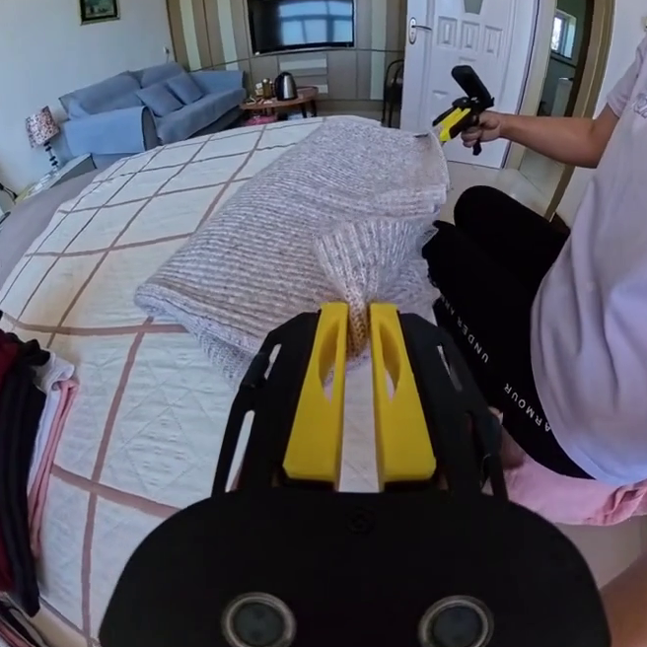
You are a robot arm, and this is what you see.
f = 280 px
How far is it from the spot at x=393, y=549 over to the spot at x=131, y=408? Answer in millimeters. -> 309 mm or so.
In three-dimensional space, how far apart are the spot at x=178, y=186 and the spot at x=559, y=190? Answer in millimeters. -> Looks like 1867 mm.
How far would I have to move to get from the spot at x=210, y=76 to the spot at x=159, y=134 in a straight line? Answer in millimeters. -> approx 1926 mm
